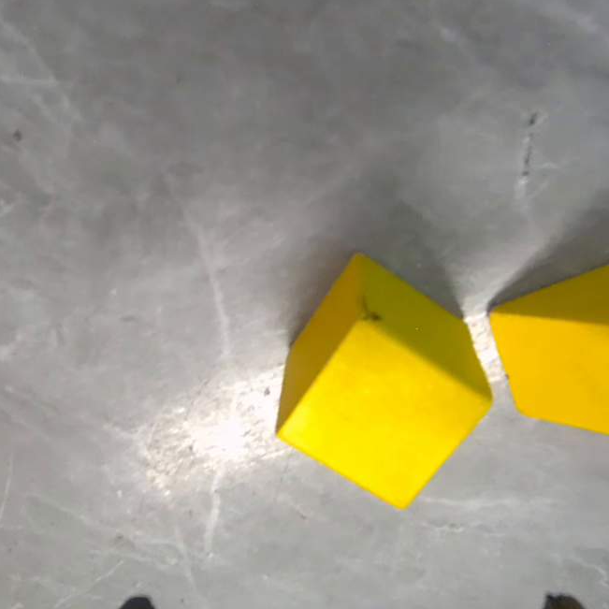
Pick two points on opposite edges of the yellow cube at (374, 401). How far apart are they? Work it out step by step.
Physical size ≈ 3.8 cm
Opposite edges: (331, 467), (438, 305)
Size in pixels = √((438 − 331)² + (467 − 305)²) = 194 px
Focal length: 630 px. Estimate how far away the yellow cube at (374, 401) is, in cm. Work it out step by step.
Depth = focal length × physical size ÷ size in pixels = 630 × 3.8 ÷ 194 = 12.3 cm
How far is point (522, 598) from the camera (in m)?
0.17
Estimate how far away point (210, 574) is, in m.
0.17
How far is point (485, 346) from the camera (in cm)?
14.6
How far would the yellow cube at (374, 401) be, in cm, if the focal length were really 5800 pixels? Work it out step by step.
Depth = focal length × physical size ÷ size in pixels = 5800 × 3.8 ÷ 194 = 113.6 cm
